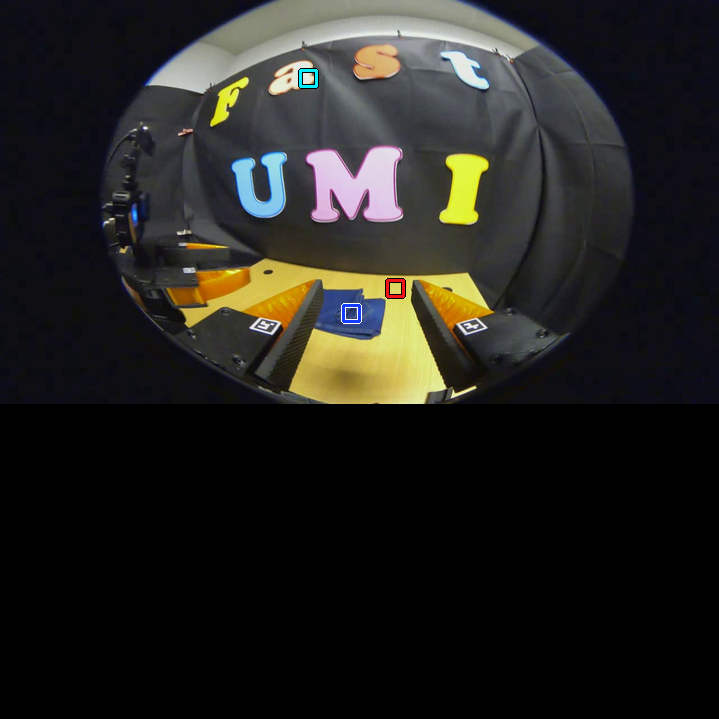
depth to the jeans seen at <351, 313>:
48.1 cm.
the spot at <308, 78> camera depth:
58.1 cm.
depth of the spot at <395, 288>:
65.6 cm.
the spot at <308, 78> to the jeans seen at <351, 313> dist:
106.3 cm.
